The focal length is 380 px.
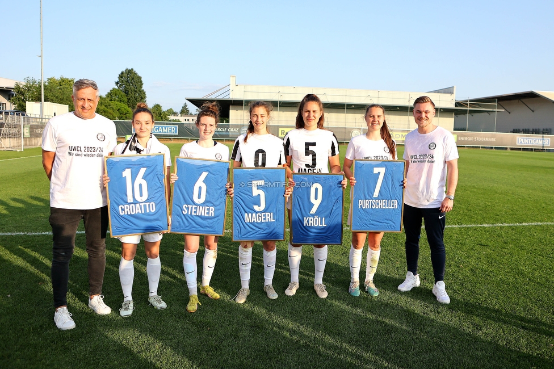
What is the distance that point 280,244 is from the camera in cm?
594

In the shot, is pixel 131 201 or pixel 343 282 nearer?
pixel 131 201

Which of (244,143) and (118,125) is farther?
(118,125)

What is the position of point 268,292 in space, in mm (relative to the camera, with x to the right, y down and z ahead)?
(-91, 1119, 3959)

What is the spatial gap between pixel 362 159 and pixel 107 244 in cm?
399

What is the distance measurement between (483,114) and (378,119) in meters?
58.5

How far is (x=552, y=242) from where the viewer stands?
6012 mm

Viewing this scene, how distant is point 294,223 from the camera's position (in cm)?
389

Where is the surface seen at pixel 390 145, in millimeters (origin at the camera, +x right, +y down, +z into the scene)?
(1211, -414, 4070)

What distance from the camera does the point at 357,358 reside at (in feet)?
9.35

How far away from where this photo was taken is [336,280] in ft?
14.5

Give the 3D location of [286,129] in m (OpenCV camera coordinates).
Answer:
(0.90, -5.00, 34.56)

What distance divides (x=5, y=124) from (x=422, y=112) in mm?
27627

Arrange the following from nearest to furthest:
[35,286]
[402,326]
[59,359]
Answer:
[59,359] < [402,326] < [35,286]

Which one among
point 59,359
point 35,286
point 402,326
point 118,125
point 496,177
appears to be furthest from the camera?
point 118,125

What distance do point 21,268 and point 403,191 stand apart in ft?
14.7

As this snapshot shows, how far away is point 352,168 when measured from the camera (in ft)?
13.0

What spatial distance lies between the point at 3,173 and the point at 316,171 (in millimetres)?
13584

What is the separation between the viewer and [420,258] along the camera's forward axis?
5301mm

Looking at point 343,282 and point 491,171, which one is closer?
point 343,282

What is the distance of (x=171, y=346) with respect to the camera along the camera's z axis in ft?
9.75

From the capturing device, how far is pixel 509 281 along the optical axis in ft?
14.4

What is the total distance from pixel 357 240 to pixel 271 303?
112 centimetres
